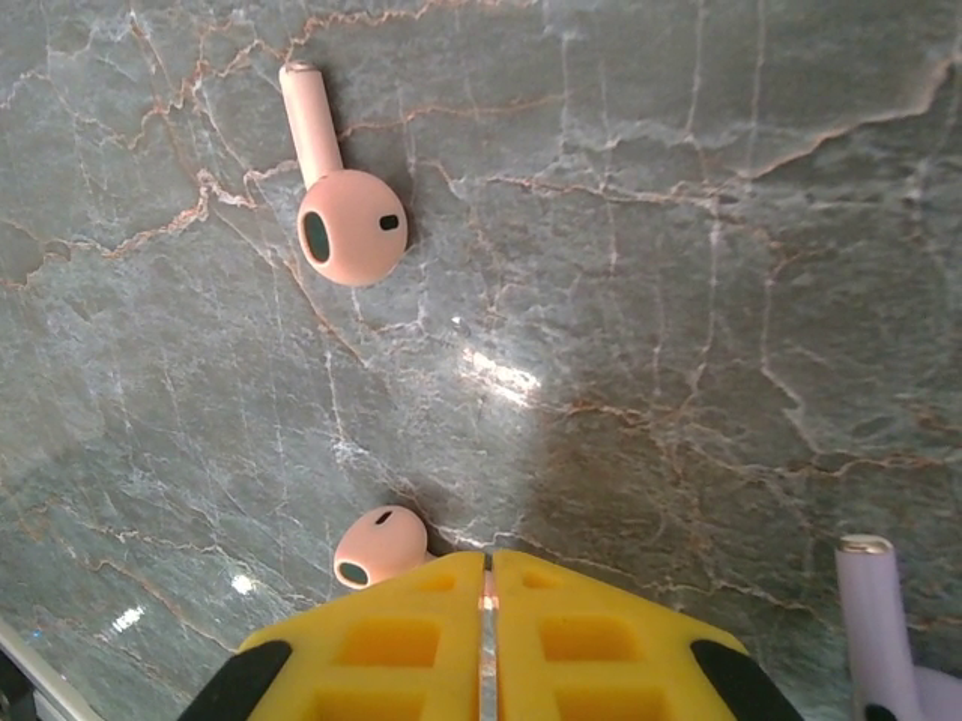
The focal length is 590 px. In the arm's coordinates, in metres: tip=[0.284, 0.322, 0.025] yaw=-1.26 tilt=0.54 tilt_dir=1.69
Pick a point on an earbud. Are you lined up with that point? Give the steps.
Earbud: pixel (385, 544)
Spot straight below the gripper: (509, 552)
Offset right in the image ≈ -0.018 m
Offset up in the image ≈ 0.003 m
Image right, in the arm's axes = (cos(yaw), sin(yaw)) = (cos(-1.26), sin(-1.26)) = (0.306, -0.952)
Image up, in the arm's axes = (-sin(yaw), cos(yaw)) = (0.952, 0.306)
Move = offset right · image right + offset up · image up = -0.018 · (0.306, -0.952) + 0.003 · (0.952, 0.306) = (-0.003, 0.018) m
Goal = tip + move = (0.284, 0.322) + (-0.003, 0.018) = (0.281, 0.340) m
Length of the move = √((-0.003)² + 0.018²) = 0.018 m
Lined up (within 0.02 m)? 0.018 < 0.02, so yes
